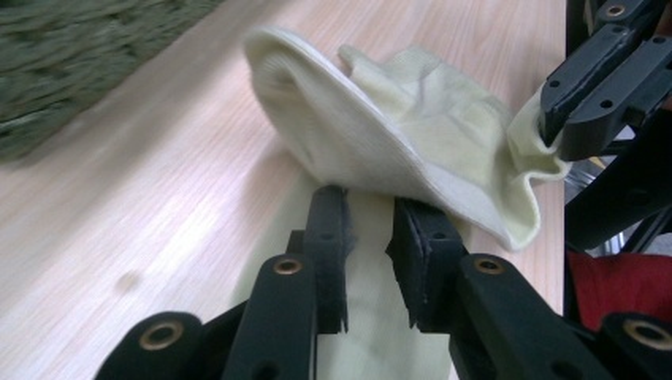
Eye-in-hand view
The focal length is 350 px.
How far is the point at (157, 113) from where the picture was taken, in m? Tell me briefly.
In this image, the depth of the point at (157, 113) is roughly 0.130 m.

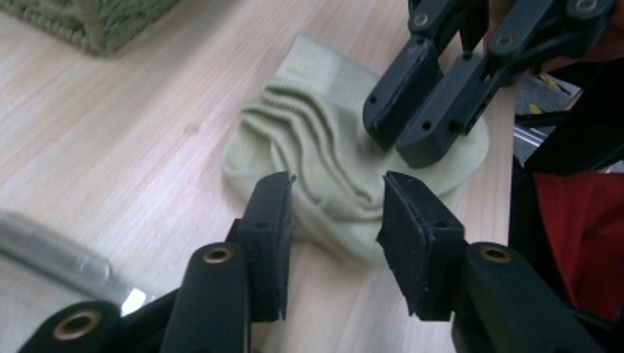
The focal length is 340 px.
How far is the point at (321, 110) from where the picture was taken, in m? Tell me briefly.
In this image, the depth of the point at (321, 110) is roughly 0.136 m.

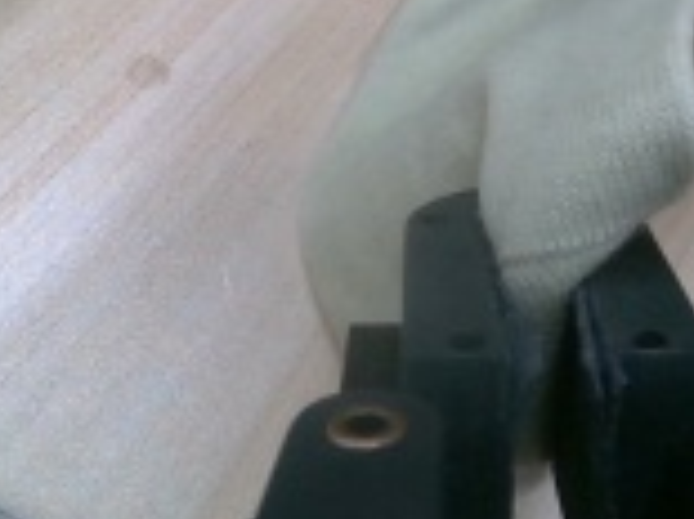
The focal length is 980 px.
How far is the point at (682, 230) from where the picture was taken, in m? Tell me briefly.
In this image, the depth of the point at (682, 230) is roughly 0.167 m.

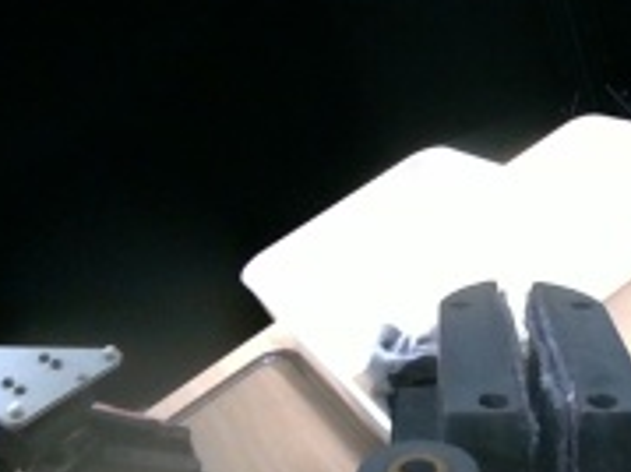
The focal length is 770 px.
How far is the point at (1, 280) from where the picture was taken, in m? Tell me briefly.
In this image, the depth of the point at (1, 280) is roughly 1.349 m.

